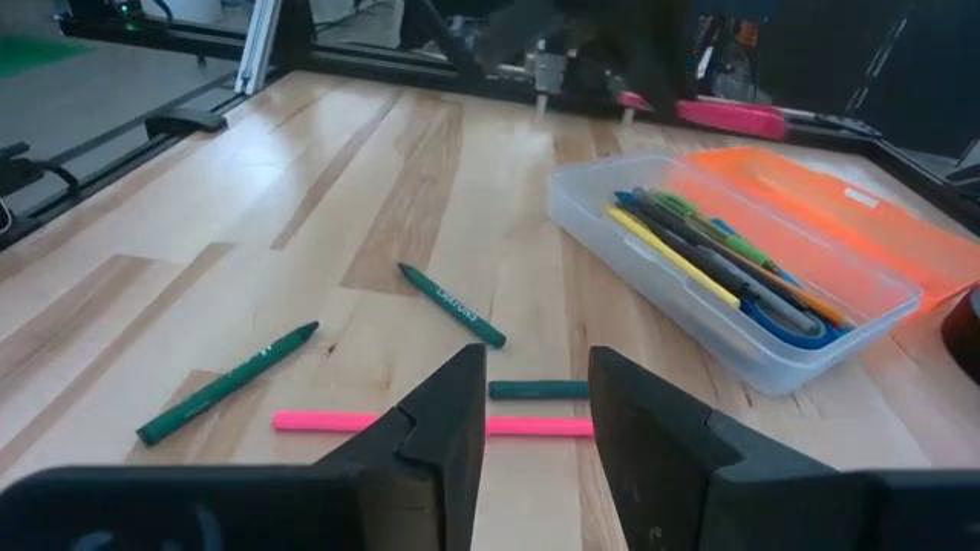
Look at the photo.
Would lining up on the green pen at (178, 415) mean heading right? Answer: no
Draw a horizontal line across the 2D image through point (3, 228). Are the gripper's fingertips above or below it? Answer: below
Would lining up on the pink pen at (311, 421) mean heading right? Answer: no
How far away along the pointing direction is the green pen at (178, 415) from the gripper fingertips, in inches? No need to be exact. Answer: 3
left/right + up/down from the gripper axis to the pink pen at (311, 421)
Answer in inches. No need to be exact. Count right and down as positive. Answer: (-3, 3)
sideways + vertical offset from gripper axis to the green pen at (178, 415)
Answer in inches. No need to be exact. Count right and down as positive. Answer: (-5, 3)
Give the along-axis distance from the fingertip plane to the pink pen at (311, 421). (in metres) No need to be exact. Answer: 0.08
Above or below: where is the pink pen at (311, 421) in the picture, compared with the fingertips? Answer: below
